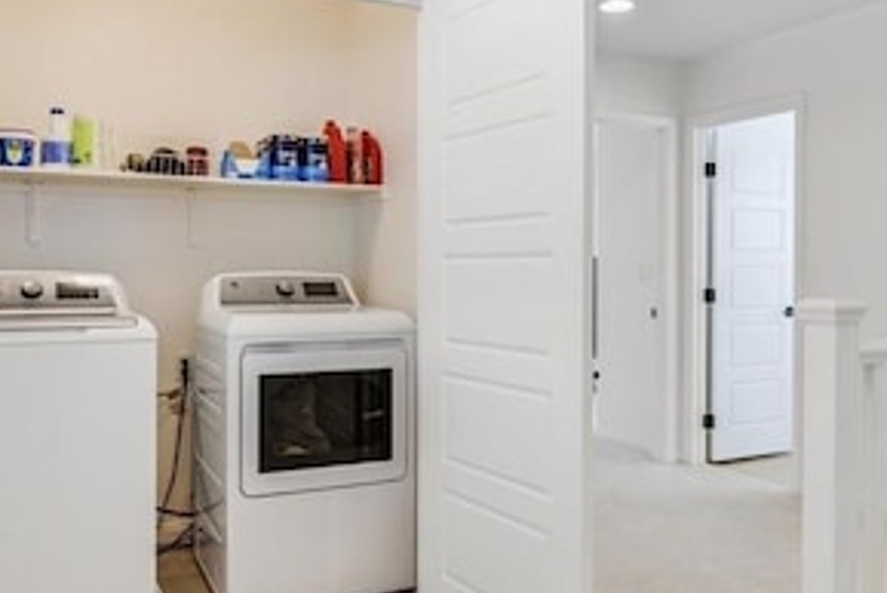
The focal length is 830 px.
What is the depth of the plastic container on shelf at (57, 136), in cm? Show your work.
Edges: (57, 105), (57, 168)
Actual size ≈ 23.3 cm
Size in pixels = 168 − 105 = 63 px
Depth = focal length × actual size / size in pixels = 830 × 23.3 / 63 = 307.0 cm
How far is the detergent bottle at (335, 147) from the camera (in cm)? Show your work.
Edges: (332, 119), (340, 183)
Actual size ≈ 26.7 cm
Size in pixels = √((340 − 332)² + (183 − 119)²) = 64 px
Depth = focal length × actual size / size in pixels = 830 × 26.7 / 64 = 346.3 cm
